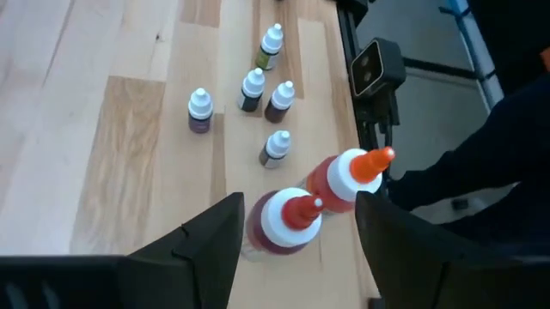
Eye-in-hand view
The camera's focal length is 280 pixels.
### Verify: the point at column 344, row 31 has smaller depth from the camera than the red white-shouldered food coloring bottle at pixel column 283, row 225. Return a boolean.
False

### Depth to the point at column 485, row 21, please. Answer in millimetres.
The depth is 1860 millimetres.

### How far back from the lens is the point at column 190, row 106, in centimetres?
20.9 centimetres from the camera.

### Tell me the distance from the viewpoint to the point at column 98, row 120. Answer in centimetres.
Roughly 21.9 centimetres.

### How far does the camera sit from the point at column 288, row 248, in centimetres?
Depth: 13.6 centimetres.

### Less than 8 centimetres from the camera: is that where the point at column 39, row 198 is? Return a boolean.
False

